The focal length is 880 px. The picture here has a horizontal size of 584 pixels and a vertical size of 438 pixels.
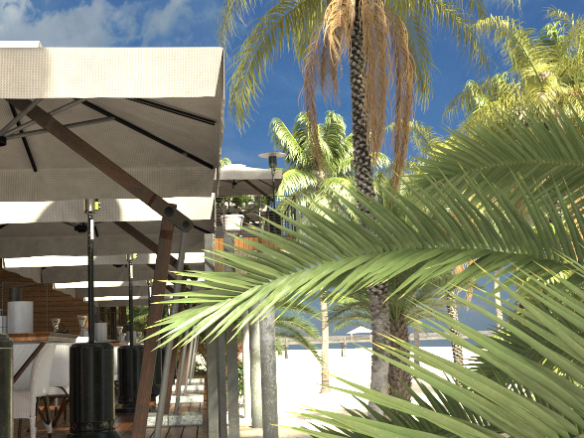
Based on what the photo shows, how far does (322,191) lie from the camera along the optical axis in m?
49.9

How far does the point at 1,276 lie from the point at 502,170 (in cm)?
1814

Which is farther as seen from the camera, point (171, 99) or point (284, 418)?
point (284, 418)

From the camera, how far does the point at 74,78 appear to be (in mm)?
3551

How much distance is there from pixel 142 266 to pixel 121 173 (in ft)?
26.2

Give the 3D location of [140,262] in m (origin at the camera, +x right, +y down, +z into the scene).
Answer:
(-1.75, 0.51, 10.17)

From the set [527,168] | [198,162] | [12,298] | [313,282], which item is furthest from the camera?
[198,162]

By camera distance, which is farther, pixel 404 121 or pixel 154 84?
pixel 404 121

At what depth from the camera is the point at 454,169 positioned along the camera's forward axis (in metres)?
3.83

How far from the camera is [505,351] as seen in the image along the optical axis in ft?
4.25

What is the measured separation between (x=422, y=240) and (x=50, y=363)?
3.30 meters

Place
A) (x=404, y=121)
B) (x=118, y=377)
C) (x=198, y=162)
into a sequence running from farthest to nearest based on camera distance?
(x=404, y=121) > (x=118, y=377) > (x=198, y=162)

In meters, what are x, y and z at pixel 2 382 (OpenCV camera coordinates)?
(-0.94, 0.53, 2.85)

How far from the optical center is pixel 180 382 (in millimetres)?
7863

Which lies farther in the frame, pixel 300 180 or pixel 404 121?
pixel 300 180

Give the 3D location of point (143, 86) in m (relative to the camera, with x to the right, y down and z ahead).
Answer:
(-0.60, -0.53, 3.58)

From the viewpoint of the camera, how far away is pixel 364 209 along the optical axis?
18.1 metres

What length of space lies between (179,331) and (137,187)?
2.26 meters

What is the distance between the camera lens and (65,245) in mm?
9142

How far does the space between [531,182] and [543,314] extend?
2284 mm

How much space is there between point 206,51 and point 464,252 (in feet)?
5.44

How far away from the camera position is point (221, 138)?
4.38 meters

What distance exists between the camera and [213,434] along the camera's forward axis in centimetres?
259
